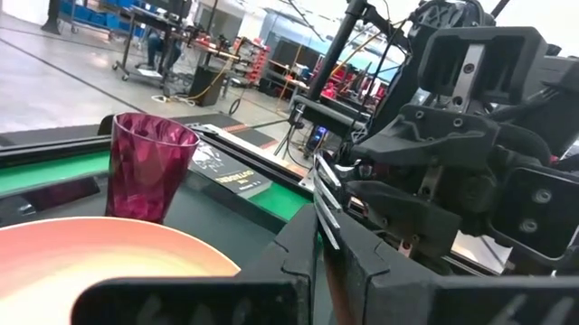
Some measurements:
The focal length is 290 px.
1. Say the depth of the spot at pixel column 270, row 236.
I'd say 0.420 meters.
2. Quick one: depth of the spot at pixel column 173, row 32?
About 4.114 meters.
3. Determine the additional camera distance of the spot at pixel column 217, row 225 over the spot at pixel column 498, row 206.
Roughly 0.215 meters farther from the camera.
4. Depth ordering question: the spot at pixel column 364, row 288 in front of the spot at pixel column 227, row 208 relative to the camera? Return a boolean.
True
